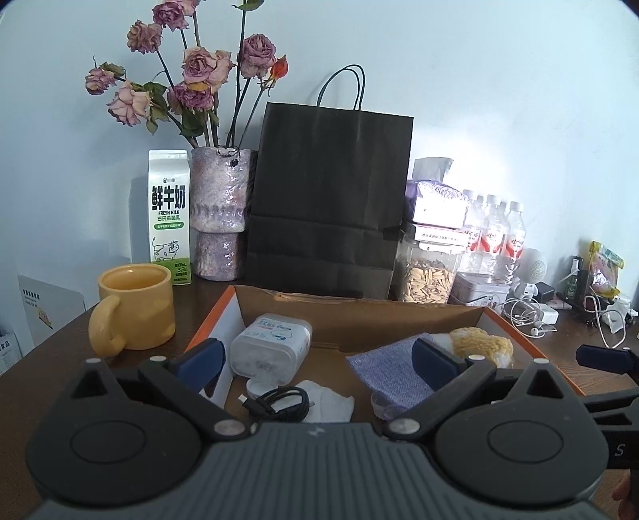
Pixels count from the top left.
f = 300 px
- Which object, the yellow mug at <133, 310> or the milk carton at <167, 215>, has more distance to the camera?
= milk carton
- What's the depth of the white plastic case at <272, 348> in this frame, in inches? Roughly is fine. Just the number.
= 10
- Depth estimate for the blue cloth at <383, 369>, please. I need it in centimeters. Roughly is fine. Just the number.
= 25
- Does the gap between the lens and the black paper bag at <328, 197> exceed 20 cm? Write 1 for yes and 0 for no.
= 1
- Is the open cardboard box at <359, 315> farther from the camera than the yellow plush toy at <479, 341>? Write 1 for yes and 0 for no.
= 1
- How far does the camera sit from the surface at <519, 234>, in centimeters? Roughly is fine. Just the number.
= 54
